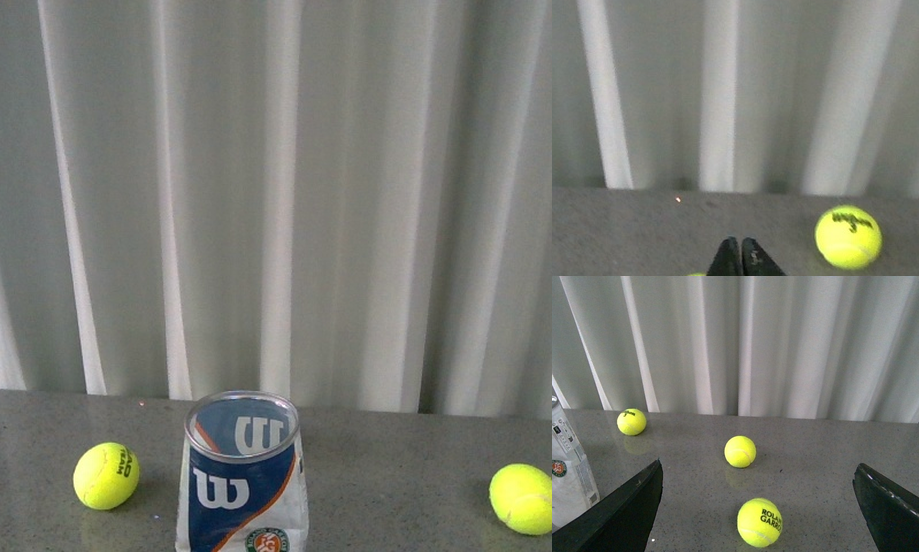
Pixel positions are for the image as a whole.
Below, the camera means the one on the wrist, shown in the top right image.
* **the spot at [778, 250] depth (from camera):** 53.7 centimetres
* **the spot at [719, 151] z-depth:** 56.7 centimetres
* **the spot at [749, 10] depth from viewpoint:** 46.8 centimetres
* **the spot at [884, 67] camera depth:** 51.3 centimetres
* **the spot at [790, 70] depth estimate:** 52.6 centimetres
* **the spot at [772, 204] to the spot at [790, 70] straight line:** 19.2 centimetres
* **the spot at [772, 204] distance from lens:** 61.3 centimetres
